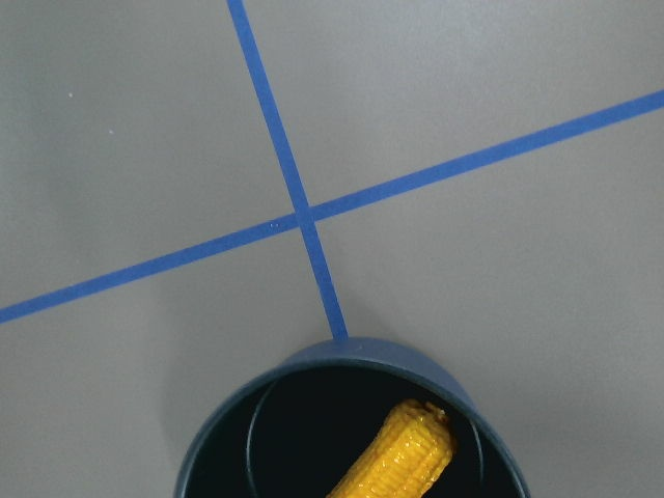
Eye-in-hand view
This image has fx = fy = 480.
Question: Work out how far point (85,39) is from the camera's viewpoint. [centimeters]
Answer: 33.1cm

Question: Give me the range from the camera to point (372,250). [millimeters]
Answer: 307mm

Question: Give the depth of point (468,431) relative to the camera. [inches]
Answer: 11.5in

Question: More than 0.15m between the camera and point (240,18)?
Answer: yes

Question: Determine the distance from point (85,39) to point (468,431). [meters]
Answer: 0.364m

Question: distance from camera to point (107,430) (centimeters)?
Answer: 33.4cm

